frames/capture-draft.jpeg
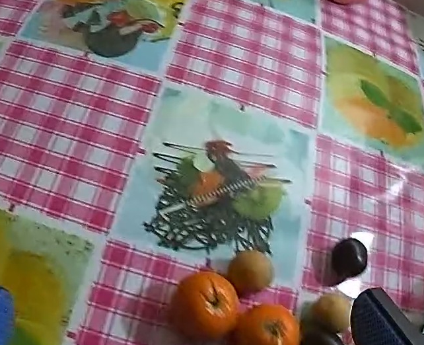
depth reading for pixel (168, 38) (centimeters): 31
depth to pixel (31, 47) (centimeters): 28
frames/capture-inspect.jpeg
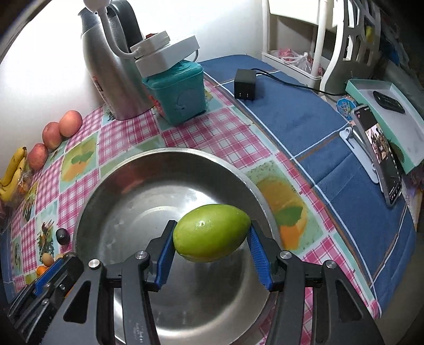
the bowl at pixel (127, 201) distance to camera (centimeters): 19
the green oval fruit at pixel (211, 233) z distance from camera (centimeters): 9
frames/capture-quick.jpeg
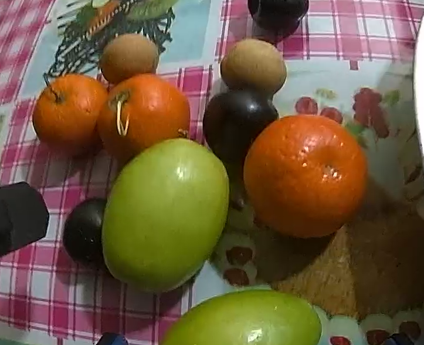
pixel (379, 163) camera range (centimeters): 13
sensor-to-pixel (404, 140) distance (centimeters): 13
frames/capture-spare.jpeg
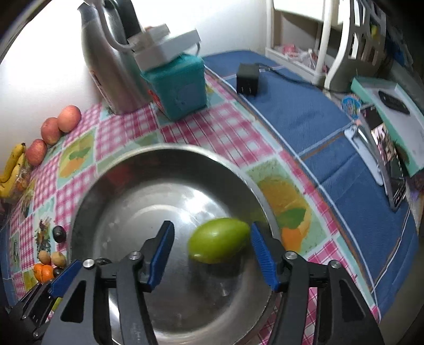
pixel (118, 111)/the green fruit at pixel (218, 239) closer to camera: green fruit at pixel (218, 239)
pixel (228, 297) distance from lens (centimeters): 12
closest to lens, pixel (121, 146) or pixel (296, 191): pixel (296, 191)
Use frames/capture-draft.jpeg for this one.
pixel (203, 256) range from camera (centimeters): 24
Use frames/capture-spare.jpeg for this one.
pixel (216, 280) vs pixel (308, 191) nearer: pixel (216, 280)
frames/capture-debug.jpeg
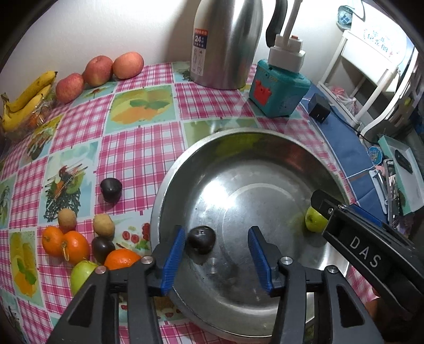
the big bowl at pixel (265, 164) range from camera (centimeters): 20
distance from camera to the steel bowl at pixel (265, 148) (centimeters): 20
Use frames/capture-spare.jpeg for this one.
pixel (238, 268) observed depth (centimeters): 14
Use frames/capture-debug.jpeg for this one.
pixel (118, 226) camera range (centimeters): 15
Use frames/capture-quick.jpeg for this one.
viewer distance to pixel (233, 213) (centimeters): 13
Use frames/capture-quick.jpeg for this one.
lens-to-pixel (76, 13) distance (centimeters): 21
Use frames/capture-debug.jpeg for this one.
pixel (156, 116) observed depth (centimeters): 22
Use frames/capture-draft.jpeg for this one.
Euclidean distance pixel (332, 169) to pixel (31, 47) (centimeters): 25
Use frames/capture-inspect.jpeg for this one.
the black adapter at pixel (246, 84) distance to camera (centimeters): 24
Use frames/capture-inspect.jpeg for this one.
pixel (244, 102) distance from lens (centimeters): 26
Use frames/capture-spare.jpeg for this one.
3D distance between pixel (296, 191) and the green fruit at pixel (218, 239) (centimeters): 11
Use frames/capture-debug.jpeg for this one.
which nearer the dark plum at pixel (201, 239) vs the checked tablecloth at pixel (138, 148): dark plum
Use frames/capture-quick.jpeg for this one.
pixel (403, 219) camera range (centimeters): 12
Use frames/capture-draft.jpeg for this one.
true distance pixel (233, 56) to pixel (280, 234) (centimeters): 15
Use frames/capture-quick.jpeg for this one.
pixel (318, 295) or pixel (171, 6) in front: pixel (318, 295)
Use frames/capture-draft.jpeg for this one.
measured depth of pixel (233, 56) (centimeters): 32
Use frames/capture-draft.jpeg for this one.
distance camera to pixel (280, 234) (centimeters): 26
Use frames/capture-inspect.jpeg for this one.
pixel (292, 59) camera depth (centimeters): 33
